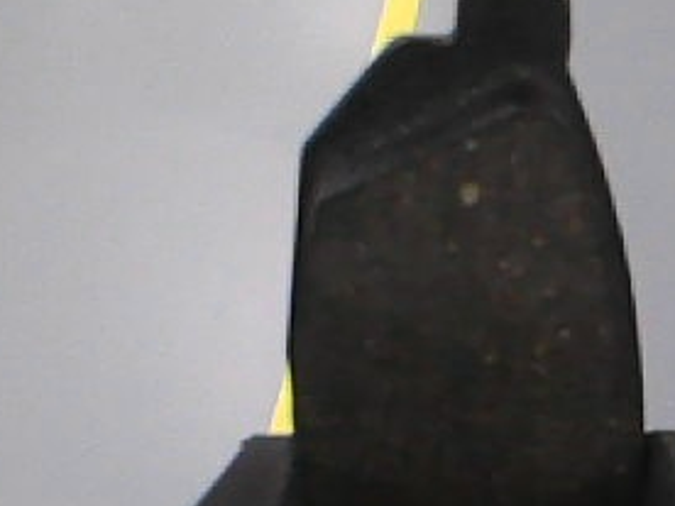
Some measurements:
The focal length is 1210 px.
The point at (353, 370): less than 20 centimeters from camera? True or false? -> True
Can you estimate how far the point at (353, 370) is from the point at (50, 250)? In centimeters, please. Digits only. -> 148.9
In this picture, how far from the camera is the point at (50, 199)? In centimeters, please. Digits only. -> 163.3
